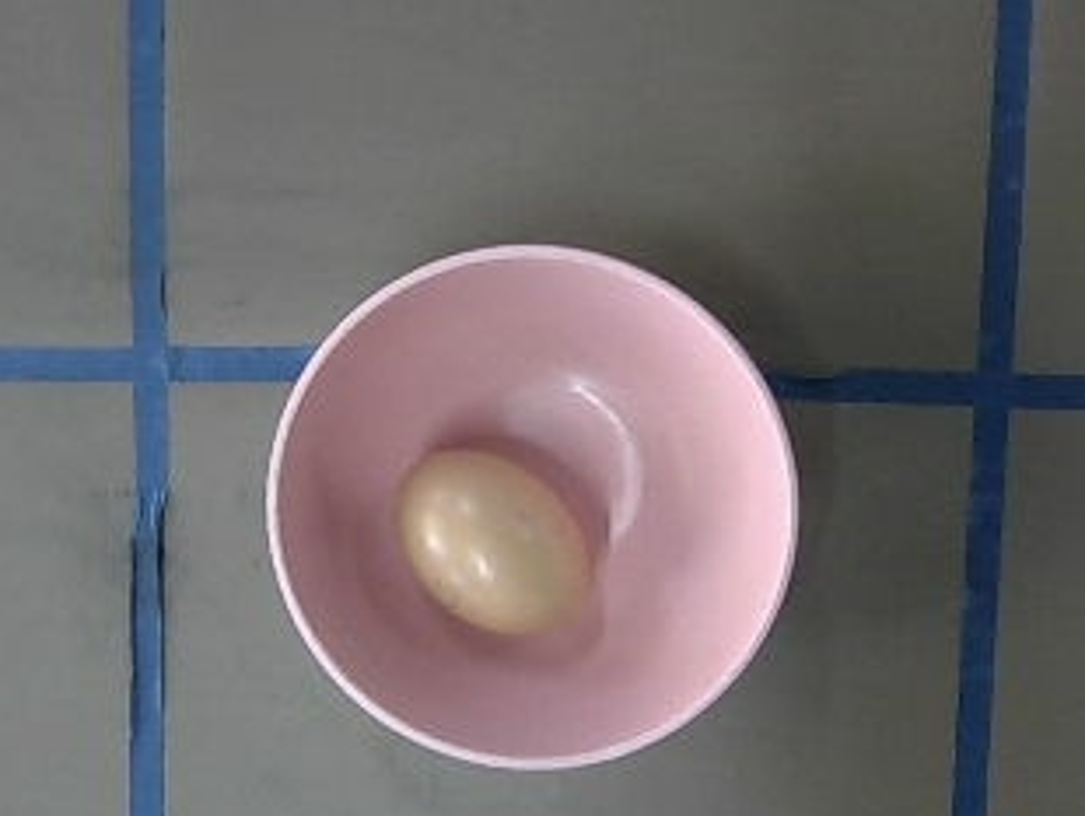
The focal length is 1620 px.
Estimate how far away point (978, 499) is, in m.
0.46
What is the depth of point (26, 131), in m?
0.46
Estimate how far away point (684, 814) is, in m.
0.47
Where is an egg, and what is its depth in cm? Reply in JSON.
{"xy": [491, 537], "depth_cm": 43.1}
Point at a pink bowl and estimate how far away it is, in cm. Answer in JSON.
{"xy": [568, 362], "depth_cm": 45.1}
